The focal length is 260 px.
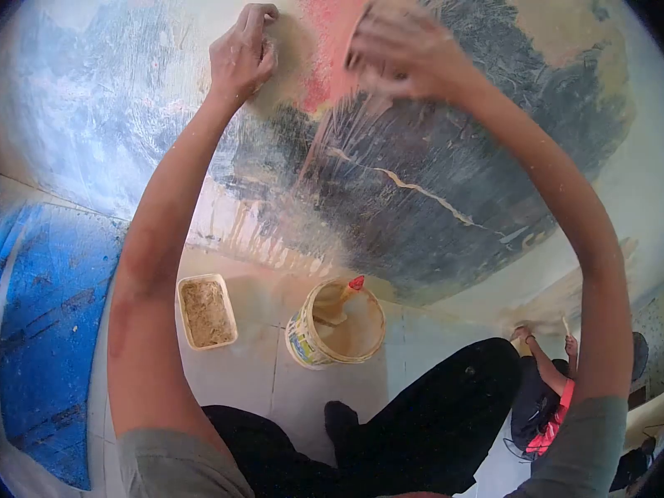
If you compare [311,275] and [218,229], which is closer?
[218,229]

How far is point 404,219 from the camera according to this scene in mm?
501

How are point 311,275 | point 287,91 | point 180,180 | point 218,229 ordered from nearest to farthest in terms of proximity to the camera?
1. point 180,180
2. point 287,91
3. point 218,229
4. point 311,275

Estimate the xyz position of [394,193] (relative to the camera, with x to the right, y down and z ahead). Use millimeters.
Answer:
(113, -100, 449)

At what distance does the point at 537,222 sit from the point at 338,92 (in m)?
0.52

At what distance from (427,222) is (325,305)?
30.7cm

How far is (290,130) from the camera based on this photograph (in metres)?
0.36

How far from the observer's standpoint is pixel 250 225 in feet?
1.79

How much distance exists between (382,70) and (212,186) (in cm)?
36.8

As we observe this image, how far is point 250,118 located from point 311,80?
0.368 feet

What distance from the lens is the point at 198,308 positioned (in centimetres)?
53.1

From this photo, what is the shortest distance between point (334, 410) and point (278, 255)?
1.392ft

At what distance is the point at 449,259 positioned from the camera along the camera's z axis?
0.60m

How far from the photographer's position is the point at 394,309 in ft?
2.56

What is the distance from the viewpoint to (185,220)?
0.22m

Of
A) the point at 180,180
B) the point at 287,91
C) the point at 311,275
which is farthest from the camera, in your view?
the point at 311,275

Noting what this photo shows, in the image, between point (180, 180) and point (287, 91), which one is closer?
point (180, 180)

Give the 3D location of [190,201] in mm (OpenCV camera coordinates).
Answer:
(-141, -49, 224)

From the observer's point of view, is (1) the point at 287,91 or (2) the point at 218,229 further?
(2) the point at 218,229

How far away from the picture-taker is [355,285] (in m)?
0.54

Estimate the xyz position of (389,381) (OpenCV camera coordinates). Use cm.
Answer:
(16.8, 37.9, 64.9)

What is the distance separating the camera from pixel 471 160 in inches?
14.55

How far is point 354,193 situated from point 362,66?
0.759ft
